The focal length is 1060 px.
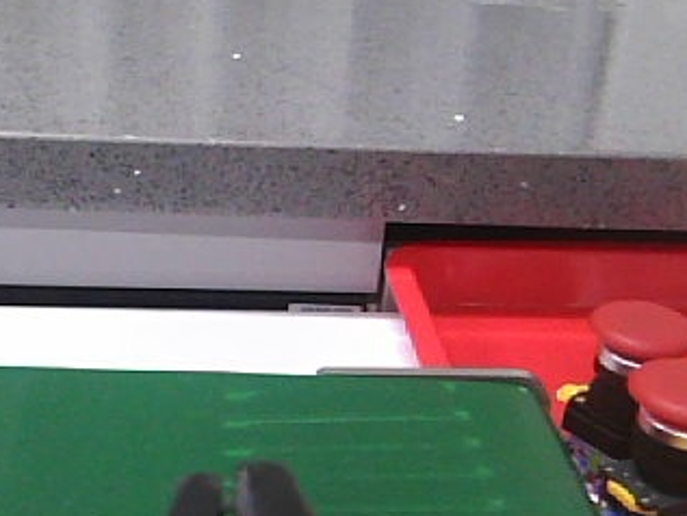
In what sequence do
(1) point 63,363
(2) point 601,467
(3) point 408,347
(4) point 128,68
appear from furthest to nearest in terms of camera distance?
1. (4) point 128,68
2. (3) point 408,347
3. (1) point 63,363
4. (2) point 601,467

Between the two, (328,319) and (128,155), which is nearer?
(128,155)

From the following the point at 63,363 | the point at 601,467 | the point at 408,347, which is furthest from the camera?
the point at 408,347

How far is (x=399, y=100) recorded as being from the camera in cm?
57.4

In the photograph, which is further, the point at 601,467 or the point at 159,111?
the point at 159,111

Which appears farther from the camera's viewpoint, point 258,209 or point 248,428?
point 258,209

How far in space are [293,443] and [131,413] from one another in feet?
0.173

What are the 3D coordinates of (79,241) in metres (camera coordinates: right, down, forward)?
(-0.132, -0.008, 0.524)

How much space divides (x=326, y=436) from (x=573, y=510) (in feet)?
0.243

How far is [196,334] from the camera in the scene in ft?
1.705

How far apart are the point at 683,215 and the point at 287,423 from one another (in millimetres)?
279

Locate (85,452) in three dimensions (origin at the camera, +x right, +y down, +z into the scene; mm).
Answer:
(-77, 58, 313)

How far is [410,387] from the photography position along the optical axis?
363 mm

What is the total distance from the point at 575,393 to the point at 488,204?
0.126 meters

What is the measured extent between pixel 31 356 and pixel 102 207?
7.9 centimetres

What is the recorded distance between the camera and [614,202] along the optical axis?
53.1 cm

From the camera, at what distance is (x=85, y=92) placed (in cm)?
54.8

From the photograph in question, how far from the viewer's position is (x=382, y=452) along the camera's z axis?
0.328 metres

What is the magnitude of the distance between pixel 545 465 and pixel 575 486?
0.011m

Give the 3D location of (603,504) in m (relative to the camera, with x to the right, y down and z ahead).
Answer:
(0.090, 0.086, 0.388)

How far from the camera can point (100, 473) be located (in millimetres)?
305

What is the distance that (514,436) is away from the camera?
344mm

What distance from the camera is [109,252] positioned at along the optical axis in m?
0.529
